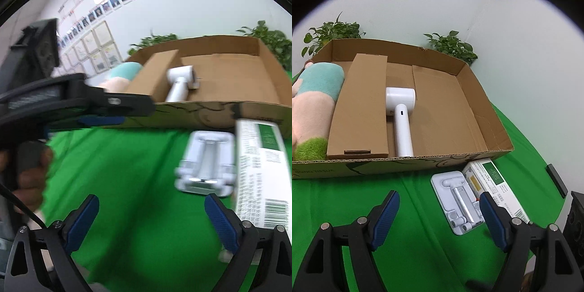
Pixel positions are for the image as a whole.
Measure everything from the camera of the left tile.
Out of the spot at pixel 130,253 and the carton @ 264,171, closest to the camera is the carton @ 264,171.
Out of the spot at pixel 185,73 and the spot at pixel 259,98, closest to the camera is the spot at pixel 259,98.
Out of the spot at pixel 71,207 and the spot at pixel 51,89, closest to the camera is the spot at pixel 51,89.
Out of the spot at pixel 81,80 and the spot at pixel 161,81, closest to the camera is the spot at pixel 81,80.
